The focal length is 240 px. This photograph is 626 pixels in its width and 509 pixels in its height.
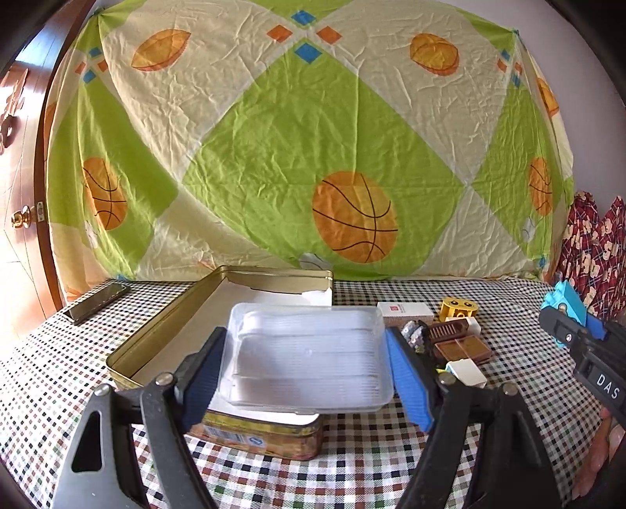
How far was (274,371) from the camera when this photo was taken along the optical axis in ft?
0.317

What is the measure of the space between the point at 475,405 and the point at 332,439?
140 millimetres

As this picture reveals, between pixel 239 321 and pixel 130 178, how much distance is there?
446 mm

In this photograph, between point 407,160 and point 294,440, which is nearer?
point 294,440

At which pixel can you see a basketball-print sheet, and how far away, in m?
[313, 156], 0.361 m

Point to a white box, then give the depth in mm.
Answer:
(405, 311), 310 mm

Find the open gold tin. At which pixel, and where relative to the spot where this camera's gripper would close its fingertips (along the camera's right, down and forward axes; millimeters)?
(164, 333), offset (-172, 45, 116)

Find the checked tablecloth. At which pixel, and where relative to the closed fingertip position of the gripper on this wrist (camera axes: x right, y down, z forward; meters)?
(352, 469), offset (0.034, 0.114, -0.004)

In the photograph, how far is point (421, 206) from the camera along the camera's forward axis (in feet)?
1.295

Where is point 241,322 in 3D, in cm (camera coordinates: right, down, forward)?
(-3.1, 2.7, 11.0)

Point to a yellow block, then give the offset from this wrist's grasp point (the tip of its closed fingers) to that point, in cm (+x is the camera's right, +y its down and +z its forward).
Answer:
[458, 309], offset (22.7, 2.8, 17.0)

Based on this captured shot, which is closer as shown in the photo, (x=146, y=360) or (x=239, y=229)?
(x=146, y=360)

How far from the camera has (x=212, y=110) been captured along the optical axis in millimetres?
322

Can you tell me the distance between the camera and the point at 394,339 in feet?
0.333

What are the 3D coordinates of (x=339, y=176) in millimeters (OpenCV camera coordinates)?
(55, -151, 374)

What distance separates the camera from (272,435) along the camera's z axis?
125 millimetres

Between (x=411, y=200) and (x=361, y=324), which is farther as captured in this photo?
(x=411, y=200)

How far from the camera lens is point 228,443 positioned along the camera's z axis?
5.53 inches

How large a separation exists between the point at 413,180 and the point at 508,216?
0.942 ft

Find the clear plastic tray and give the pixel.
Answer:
[309,354]

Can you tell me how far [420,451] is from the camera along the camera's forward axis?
13.4 cm

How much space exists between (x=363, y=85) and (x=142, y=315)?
1.776ft

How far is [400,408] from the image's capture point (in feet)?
0.602
